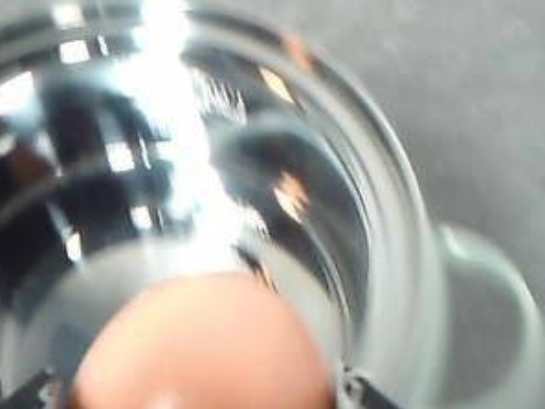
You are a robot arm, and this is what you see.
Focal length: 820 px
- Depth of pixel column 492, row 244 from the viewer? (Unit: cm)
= 42.0
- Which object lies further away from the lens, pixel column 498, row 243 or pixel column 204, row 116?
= pixel column 498, row 243
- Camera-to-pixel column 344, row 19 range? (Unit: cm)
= 49.8
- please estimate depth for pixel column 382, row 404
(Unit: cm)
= 11.9
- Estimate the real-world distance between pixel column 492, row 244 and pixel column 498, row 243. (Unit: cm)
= 0.3
